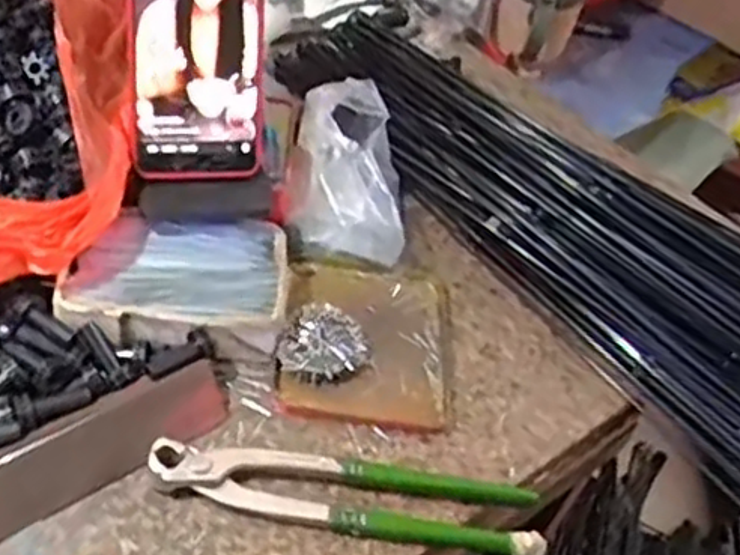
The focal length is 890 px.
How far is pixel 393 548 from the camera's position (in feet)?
1.477

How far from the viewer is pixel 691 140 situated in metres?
1.116

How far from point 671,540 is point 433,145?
3.033 feet

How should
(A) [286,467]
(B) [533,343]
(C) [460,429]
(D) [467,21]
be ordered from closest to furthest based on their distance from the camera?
(A) [286,467] → (C) [460,429] → (B) [533,343] → (D) [467,21]

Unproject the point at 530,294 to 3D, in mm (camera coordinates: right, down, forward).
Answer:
(105, 11, 603)

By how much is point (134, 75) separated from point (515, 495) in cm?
31.2

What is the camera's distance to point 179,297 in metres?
0.502

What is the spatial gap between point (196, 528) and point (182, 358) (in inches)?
3.60

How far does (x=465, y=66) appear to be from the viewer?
804mm

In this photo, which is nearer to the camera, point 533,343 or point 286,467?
point 286,467

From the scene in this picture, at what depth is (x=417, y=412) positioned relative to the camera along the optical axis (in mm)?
512

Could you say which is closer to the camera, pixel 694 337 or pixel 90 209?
pixel 90 209

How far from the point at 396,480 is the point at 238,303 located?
133 millimetres

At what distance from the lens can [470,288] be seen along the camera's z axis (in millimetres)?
604

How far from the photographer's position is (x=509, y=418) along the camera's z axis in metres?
0.526

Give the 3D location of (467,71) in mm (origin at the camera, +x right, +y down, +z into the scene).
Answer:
(85, -184, 802)

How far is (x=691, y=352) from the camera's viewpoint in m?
0.555

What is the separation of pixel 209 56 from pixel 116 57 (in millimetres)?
57

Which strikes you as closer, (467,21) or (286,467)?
(286,467)

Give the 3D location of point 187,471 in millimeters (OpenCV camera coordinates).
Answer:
(-92, 97, 439)

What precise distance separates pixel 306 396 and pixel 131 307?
0.110 meters

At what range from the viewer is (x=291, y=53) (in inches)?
27.03

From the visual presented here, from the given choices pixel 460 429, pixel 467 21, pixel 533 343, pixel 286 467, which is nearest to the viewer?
pixel 286 467
